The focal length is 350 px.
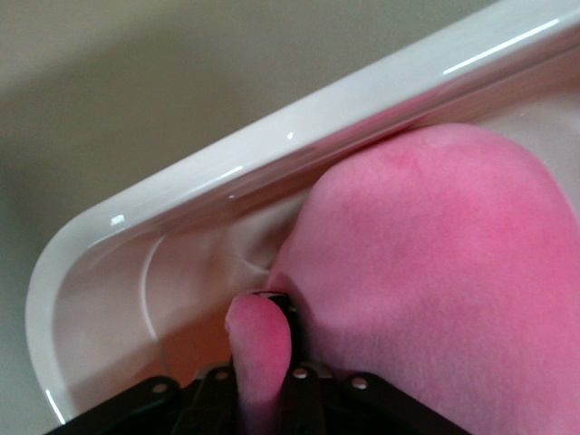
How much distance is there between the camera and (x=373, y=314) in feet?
0.449

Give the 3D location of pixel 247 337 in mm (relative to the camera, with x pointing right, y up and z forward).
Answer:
(-15, -40, 119)

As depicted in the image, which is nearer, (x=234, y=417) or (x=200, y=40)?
(x=234, y=417)

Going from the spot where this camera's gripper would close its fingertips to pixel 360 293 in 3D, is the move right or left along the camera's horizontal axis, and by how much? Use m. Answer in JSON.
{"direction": "right", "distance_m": 0.038}

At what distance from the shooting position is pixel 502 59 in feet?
0.262

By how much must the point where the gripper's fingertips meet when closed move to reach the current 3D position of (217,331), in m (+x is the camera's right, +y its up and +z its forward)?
(-0.035, -0.009, 0.051)

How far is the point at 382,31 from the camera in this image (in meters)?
0.206

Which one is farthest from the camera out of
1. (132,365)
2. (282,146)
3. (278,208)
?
(278,208)

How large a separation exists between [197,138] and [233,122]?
1.13 inches

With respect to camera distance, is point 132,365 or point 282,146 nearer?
point 282,146

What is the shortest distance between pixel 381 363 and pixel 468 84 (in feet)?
0.326

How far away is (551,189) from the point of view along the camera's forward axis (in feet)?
0.546

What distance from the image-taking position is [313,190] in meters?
0.164

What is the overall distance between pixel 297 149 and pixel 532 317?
4.63 inches

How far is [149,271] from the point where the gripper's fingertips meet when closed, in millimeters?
72

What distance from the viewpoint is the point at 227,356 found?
209mm

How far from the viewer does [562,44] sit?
0.309 feet

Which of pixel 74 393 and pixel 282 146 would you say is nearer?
pixel 282 146

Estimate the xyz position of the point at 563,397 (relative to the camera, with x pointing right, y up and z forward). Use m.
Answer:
(0.101, -0.067, 0.130)

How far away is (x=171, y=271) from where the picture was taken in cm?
19.5

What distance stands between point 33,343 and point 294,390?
3.92 inches

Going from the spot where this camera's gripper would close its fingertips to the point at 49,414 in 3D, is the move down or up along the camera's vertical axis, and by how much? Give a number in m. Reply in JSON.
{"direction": "down", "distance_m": 0.121}

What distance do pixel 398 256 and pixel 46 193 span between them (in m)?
0.279

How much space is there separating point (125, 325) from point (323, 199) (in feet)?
0.361

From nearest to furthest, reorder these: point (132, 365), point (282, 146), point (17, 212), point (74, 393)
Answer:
point (282, 146) → point (74, 393) → point (132, 365) → point (17, 212)

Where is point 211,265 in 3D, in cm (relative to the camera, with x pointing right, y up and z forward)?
(-5.2, -3.0, 22.5)

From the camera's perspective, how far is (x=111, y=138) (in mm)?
256
